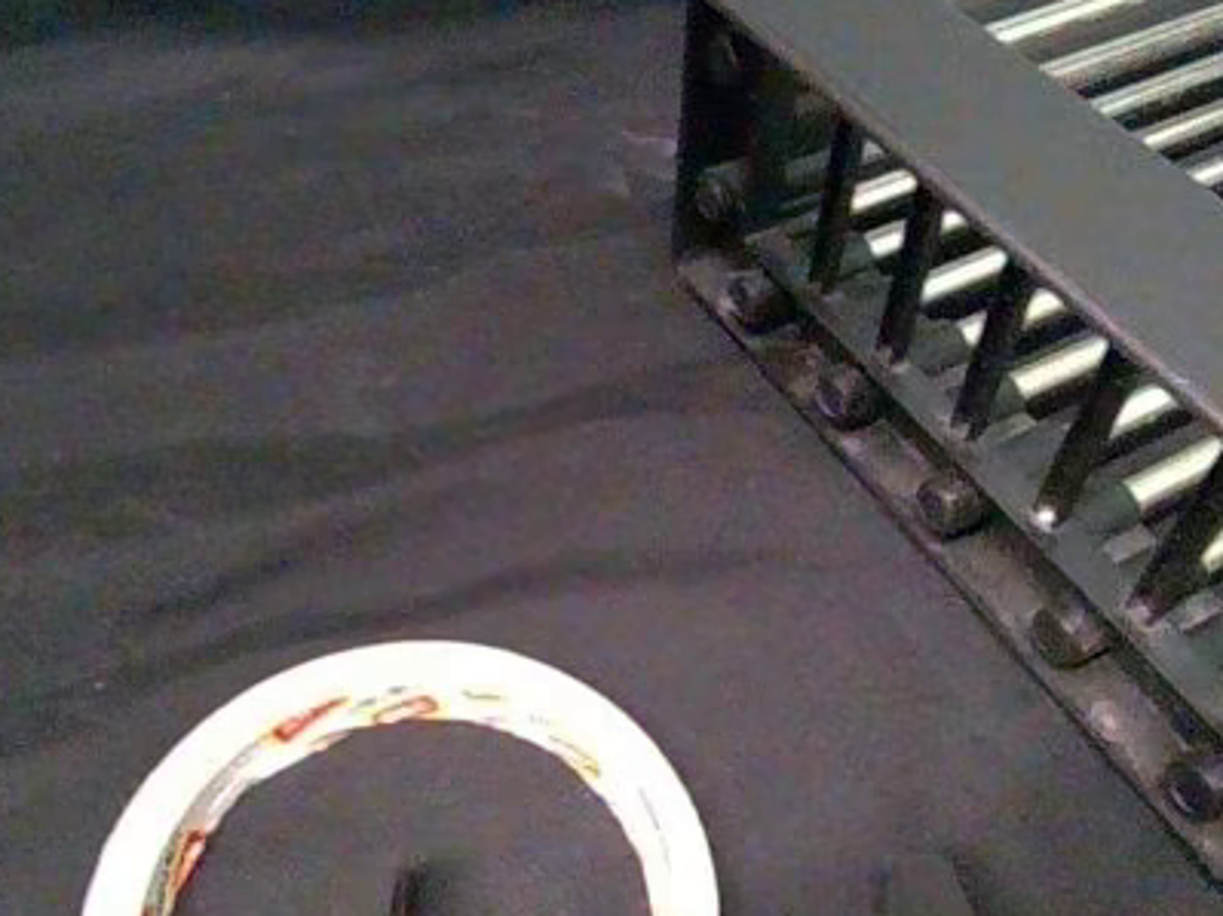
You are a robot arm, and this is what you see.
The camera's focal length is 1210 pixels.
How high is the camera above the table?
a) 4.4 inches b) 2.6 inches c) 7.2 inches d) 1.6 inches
c
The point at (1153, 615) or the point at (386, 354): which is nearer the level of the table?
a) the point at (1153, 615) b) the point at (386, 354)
b
